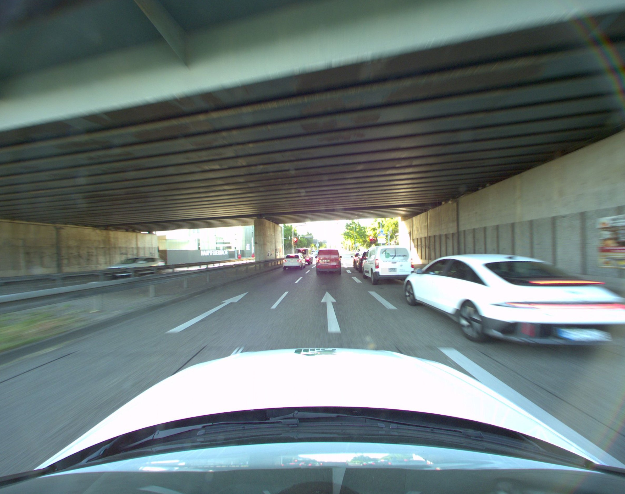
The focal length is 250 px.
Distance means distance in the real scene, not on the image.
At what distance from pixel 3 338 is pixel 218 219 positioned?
23889 mm

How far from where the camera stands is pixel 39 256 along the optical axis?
74.8 feet

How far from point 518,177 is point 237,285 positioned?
1361 centimetres

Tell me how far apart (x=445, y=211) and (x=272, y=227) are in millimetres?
17202

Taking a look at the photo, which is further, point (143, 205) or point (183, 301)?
point (143, 205)

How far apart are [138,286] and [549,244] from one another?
14146mm

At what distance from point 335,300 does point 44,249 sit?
97.0 ft

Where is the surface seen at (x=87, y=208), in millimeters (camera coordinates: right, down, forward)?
(-16566, -2765, 18655)

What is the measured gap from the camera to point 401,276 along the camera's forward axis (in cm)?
1111

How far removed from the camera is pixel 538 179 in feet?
33.1

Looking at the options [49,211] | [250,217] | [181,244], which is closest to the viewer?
[49,211]

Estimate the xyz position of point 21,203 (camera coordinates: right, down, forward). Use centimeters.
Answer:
(-1810, -264, 1577)

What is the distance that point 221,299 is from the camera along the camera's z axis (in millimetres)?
8567

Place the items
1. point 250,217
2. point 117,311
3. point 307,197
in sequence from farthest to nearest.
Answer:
point 250,217
point 307,197
point 117,311

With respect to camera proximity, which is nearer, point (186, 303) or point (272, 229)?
point (186, 303)

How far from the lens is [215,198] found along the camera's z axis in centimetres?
1644

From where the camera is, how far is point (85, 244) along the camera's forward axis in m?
27.0

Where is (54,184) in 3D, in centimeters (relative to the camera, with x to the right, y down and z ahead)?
(-1208, -287, 1190)

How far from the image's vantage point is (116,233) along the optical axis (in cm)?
3088

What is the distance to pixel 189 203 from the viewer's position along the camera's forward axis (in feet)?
58.2

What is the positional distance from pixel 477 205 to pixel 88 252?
35980 mm

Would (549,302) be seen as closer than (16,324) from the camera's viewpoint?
Yes

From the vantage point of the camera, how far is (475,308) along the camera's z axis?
4.25m
